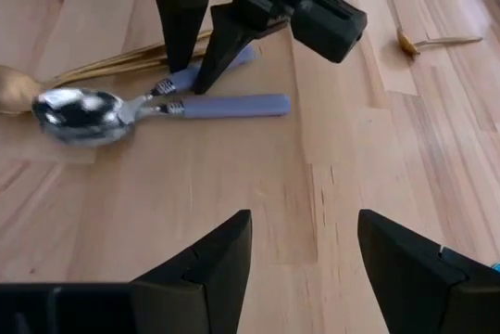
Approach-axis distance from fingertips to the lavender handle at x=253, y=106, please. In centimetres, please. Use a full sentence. Counting only the direction the gripper points, the lavender handle at x=253, y=106 is ahead of the jaw tips by 13.6 centimetres.
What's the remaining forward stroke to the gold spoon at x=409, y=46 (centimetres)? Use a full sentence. The approach-axis offset between the TCP and the gold spoon at x=409, y=46 is 25.1 centimetres.
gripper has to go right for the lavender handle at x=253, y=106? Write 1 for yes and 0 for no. 0
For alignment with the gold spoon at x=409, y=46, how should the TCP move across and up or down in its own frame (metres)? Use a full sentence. The sideways and vertical offset from the gripper's axis to the gold spoon at x=409, y=46 is 0.127 metres right and 0.066 metres up.
